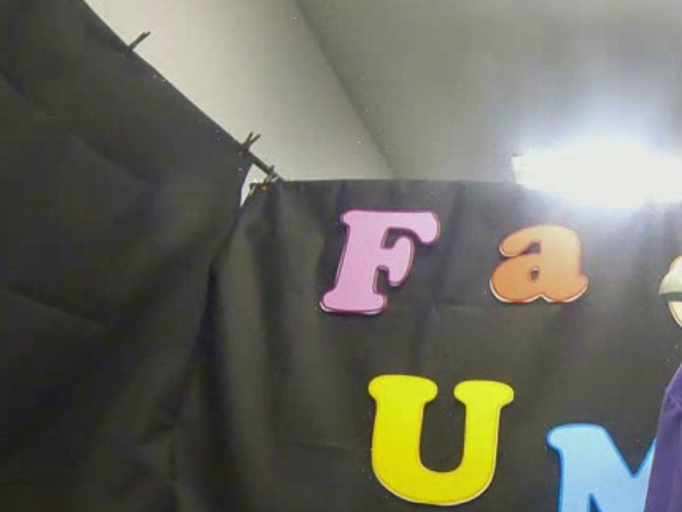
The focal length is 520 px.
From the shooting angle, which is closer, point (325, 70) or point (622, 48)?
point (622, 48)

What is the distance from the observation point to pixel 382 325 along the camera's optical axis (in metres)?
1.132

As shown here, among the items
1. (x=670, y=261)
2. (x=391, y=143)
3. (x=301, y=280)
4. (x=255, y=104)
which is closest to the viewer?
(x=670, y=261)

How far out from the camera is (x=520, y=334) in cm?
101.7

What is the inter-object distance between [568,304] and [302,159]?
4.209ft

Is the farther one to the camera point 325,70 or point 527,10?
point 325,70

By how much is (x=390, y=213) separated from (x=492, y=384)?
0.544 meters

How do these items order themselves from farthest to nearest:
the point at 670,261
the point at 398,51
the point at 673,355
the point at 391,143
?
1. the point at 391,143
2. the point at 398,51
3. the point at 670,261
4. the point at 673,355

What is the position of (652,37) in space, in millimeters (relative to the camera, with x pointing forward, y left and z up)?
(1650, -1047, 1066)

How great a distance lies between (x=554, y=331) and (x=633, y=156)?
1919 millimetres

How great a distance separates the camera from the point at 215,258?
4.340 ft

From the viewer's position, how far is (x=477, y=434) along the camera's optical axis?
3.056 ft

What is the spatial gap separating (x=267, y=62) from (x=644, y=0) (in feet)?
4.368

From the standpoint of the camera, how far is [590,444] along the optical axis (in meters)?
0.837

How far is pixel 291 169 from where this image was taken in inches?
75.01

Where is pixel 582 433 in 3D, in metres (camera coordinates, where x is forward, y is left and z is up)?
(0.855, -0.445, -0.387)

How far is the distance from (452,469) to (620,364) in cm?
42.2

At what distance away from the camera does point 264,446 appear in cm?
106.4

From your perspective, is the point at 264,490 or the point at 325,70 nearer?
the point at 264,490

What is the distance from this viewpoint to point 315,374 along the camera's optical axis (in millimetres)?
1118

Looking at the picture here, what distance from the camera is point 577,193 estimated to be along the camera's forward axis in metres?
1.181

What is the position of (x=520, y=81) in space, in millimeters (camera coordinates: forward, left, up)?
(2143, -695, 911)

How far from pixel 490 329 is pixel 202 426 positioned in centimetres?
69.5
